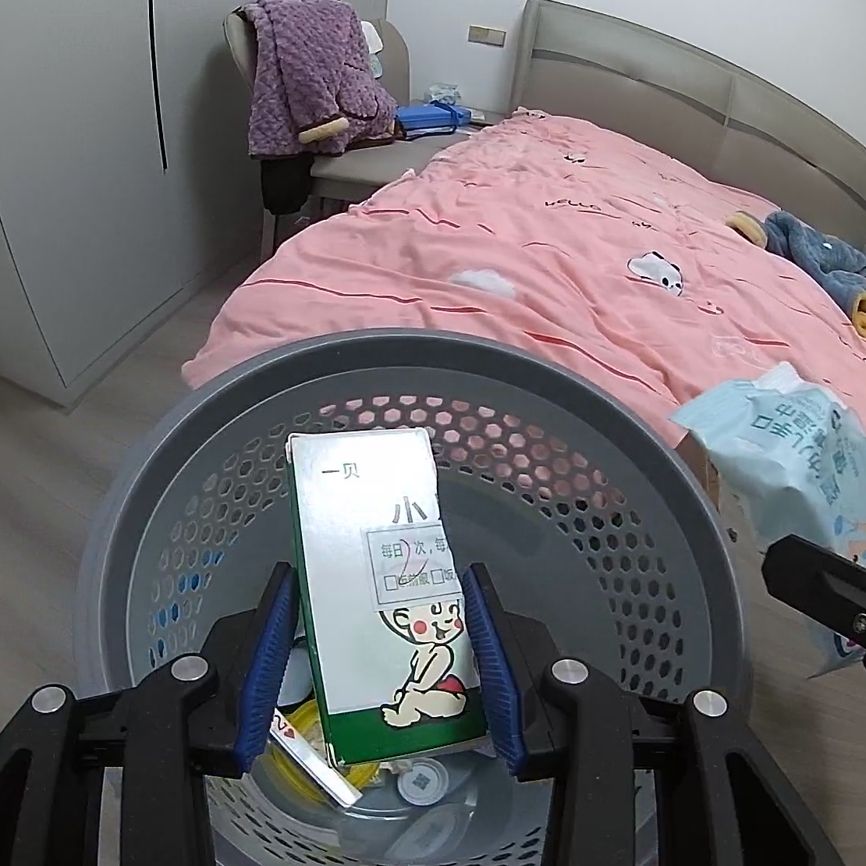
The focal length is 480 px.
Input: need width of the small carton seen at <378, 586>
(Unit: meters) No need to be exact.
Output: 0.03 m
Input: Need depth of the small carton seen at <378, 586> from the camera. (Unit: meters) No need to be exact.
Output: 0.10 m
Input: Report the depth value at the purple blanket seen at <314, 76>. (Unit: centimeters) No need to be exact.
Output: 81 cm
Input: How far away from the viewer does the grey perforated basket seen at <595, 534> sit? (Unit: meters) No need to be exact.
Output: 0.25 m
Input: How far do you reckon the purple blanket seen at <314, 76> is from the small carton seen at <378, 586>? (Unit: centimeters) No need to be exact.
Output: 117 cm
